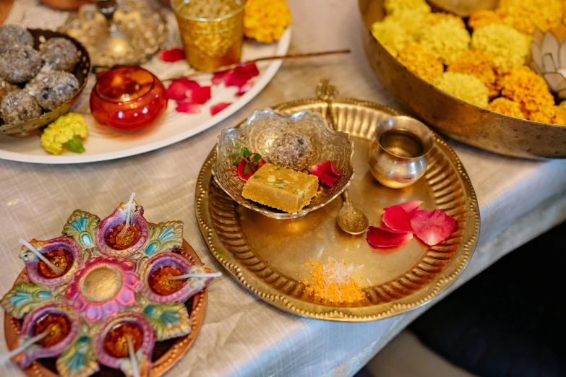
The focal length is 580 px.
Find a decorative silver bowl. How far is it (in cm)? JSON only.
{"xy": [262, 144], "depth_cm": 52.5}
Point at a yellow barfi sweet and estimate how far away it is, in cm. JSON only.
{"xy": [280, 188], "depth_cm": 46.0}
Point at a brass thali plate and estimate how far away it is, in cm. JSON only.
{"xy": [323, 237], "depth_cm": 48.1}
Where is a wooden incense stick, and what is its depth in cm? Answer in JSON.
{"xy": [256, 61], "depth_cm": 61.5}
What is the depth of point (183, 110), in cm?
58.3
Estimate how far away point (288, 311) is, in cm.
43.1
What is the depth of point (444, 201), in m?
0.512
